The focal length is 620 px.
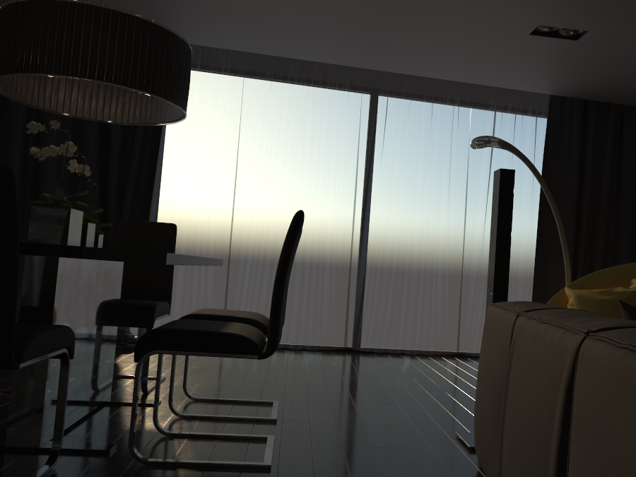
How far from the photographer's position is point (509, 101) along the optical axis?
6030mm

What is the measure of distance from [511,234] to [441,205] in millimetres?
773

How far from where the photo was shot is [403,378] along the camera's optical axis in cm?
447

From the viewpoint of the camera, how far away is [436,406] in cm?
355

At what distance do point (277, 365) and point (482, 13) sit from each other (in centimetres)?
289

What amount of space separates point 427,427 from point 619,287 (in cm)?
206

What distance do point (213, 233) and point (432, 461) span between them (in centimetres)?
354

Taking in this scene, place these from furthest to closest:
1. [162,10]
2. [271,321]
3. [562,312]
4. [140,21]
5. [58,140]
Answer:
[58,140] → [162,10] → [140,21] → [271,321] → [562,312]

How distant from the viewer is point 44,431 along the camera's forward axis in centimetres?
243

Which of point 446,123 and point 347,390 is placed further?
point 446,123

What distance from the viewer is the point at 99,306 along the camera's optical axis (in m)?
2.97

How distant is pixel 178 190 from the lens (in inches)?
220

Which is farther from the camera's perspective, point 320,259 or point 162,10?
point 320,259

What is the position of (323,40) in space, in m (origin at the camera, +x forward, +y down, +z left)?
(4.80, -1.53, -0.04)

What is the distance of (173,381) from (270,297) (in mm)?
2641

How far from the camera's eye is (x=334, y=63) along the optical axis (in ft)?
17.4

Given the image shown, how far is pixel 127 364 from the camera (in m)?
4.40

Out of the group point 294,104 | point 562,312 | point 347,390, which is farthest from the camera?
point 294,104

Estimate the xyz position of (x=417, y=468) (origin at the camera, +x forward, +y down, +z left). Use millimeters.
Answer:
(2398, 893, -388)

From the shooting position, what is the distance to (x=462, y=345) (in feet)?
19.3

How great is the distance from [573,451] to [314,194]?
188 inches

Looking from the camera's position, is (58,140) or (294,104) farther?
(294,104)

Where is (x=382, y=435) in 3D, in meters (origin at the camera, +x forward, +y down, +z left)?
(2.86, 0.91, -0.30)
